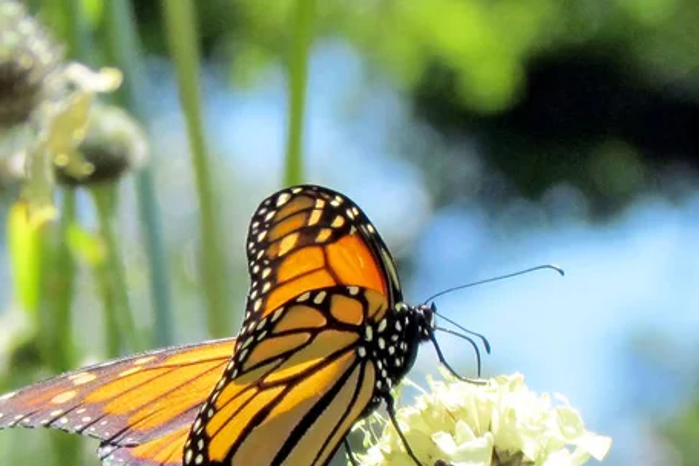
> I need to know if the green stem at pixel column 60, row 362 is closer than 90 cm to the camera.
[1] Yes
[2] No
[1]
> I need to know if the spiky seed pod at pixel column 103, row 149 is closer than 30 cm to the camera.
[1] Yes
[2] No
[2]
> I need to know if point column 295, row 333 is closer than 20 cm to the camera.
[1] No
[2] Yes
[1]
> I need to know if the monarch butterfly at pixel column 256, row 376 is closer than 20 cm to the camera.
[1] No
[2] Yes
[1]
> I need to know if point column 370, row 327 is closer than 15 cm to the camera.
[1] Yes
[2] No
[2]
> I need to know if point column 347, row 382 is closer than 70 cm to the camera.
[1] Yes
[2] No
[1]
